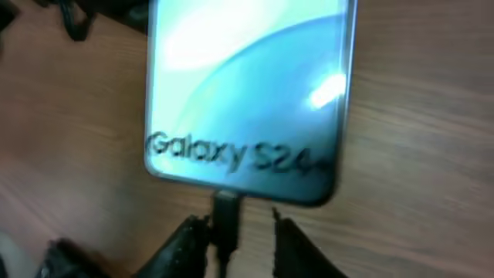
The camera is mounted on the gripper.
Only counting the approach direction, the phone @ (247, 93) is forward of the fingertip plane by 0.9 centimeters.
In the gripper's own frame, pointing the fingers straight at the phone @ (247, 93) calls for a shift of 0.1 centimeters right and 5.0 centimeters up.
